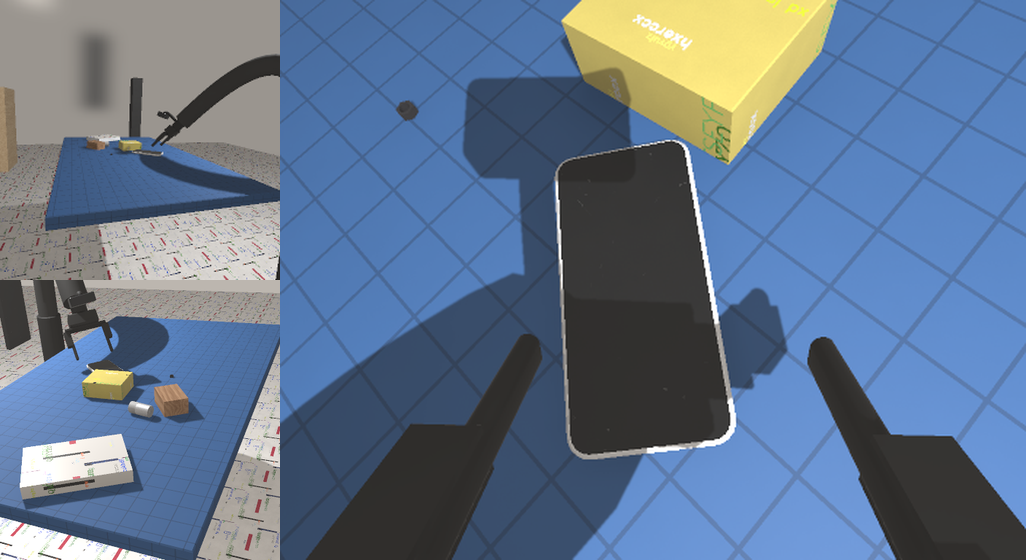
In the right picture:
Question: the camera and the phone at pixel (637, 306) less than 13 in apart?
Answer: Yes

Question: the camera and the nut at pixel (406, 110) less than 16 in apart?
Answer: Yes

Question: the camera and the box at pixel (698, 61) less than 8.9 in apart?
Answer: Yes

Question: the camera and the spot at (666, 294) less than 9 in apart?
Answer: Yes

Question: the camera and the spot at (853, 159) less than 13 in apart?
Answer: Yes

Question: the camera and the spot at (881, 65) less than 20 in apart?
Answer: Yes

